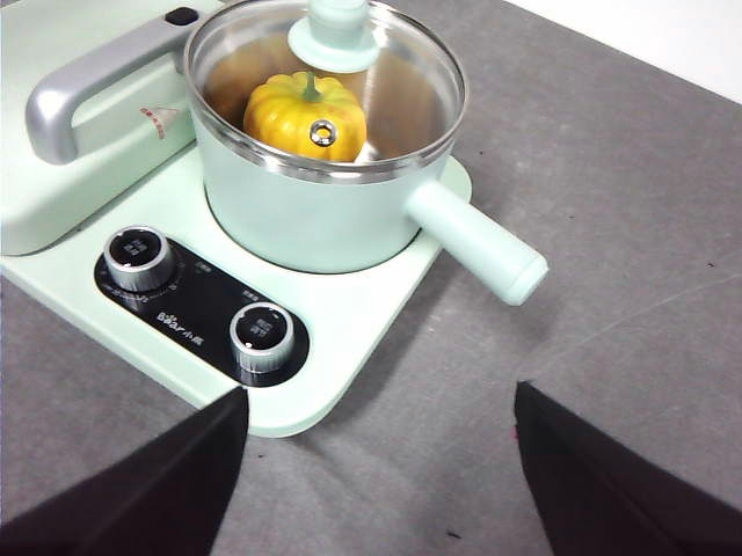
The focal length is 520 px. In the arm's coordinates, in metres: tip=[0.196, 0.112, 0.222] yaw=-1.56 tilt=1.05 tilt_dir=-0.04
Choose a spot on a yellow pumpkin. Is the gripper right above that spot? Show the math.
Yellow pumpkin: at (304, 116)
Where the gripper would land: below the picture
Offset right in the picture ≈ -0.042 m
Offset up in the picture ≈ 0.229 m
Picture right, in the arm's axes = (cos(yaw), sin(yaw)) = (cos(-1.56), sin(-1.56)) = (0.011, -1.000)
Picture up, in the arm's axes = (-sin(yaw), cos(yaw)) = (1.000, 0.011)
Move = offset right · picture right + offset up · picture up = -0.042 · (0.011, -1.000) + 0.229 · (1.000, 0.011) = (0.229, 0.045) m
New position = tip + move = (0.196, 0.112) + (0.229, 0.045) = (0.425, 0.157) m
Length of the move = √(0.229² + 0.045²) = 0.233 m
Lined up (within 0.02 m)? 0.233 ≥ 0.02, so no
